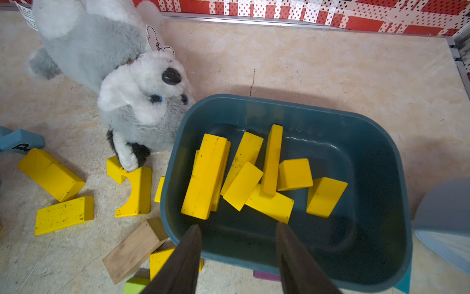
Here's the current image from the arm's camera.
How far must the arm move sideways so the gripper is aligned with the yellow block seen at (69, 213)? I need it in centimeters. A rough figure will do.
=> Left: 22 cm
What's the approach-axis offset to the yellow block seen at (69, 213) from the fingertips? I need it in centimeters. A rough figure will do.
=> Around 9 cm
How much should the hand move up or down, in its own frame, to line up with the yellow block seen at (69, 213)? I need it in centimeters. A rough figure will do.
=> Down: 8 cm
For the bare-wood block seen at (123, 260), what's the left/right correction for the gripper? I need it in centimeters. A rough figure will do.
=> Left: 13 cm
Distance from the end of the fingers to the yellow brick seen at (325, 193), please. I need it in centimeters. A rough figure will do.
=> Around 15 cm
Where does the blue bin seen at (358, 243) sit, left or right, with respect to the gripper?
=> Right
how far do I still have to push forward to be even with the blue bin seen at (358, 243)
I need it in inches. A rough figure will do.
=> Around 3 in
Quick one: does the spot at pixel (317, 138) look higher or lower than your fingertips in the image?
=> Higher
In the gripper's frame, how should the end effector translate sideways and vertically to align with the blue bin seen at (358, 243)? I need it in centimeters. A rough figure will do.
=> Right: 15 cm, down: 10 cm
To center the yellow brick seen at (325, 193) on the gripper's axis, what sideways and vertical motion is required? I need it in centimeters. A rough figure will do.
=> Right: 11 cm, down: 5 cm
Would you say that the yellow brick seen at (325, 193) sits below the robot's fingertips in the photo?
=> No
